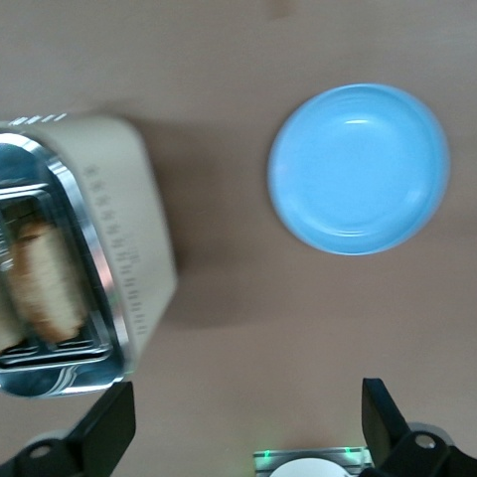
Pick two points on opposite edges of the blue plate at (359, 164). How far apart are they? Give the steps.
Real size ≈ 19.9 cm
Edges: (358, 84), (358, 253)
Size in pixels = 253 - 84 = 169 px
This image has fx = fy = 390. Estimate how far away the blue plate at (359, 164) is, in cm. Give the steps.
Depth = focal length · real size / size in pixels = 390 · 19.9 / 169 = 45.9 cm
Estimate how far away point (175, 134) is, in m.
0.453
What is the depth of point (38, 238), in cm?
29.9
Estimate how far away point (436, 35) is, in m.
0.412
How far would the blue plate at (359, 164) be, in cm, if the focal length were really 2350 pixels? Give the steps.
Depth = focal length · real size / size in pixels = 2350 · 19.9 / 169 = 276.7 cm
